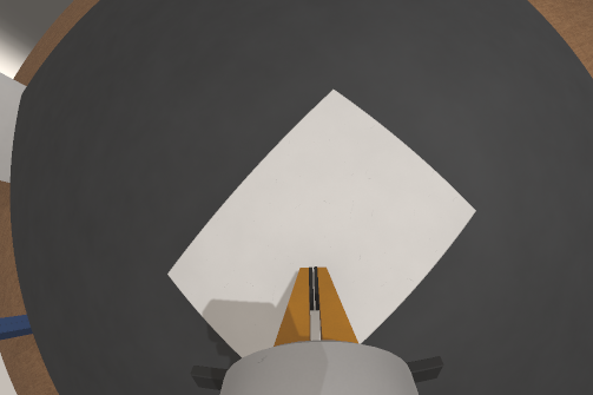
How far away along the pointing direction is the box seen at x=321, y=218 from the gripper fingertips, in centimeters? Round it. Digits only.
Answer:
2
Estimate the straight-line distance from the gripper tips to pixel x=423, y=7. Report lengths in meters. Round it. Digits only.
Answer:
0.31
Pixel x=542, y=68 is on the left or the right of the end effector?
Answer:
right
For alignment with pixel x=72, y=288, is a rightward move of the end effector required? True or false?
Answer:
False
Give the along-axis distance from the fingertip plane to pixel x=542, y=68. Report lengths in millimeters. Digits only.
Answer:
91
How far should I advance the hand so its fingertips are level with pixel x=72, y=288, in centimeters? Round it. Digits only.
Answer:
4
